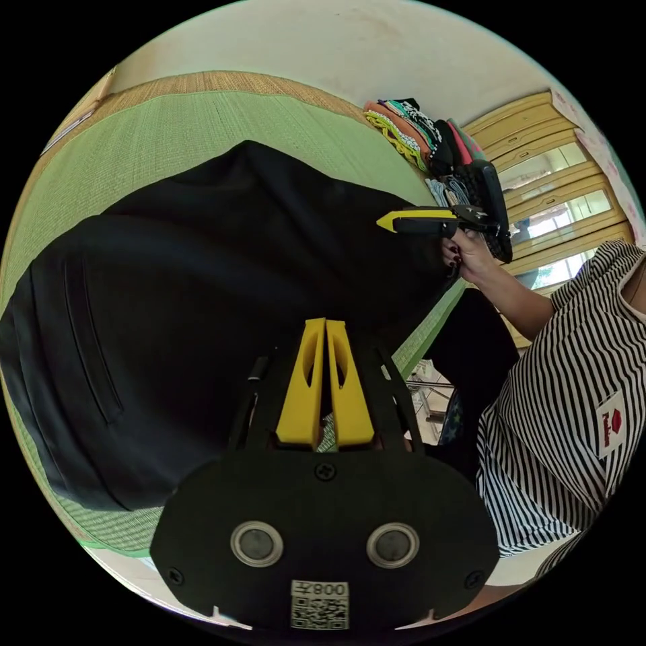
Which of point [284, 230] or point [350, 179] is the shorter distance from the camera?
Point [284, 230] is closest.

Which of point [278, 221] or point [456, 193] is the shorter distance from the camera?
Point [278, 221] is closer to the camera.

depth of point [266, 227]
About 194 mm from the camera.

Depth estimate for point [231, 472], please.
About 45 mm from the camera.

How far is point [266, 227] away from point [284, 230]?
It's about 23 mm.

So how far away from us is point [207, 210] in this picture?
It's 160 mm away.

Based on this photo, what's the distance between point [350, 179] and point [207, 210]?
Roughly 331 mm.

